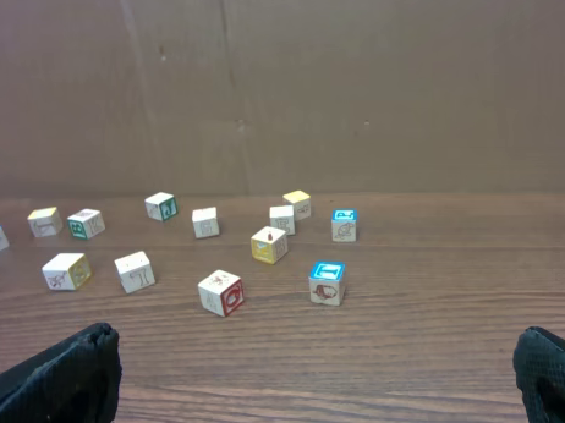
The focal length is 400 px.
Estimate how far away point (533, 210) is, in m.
0.552
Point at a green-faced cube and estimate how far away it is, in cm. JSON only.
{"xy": [160, 203], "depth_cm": 56.7}
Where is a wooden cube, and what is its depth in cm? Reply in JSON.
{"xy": [220, 289], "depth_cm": 37.7}
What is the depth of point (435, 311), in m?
0.376
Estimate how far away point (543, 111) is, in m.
0.567
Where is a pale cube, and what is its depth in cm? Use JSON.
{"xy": [132, 265], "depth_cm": 42.4}
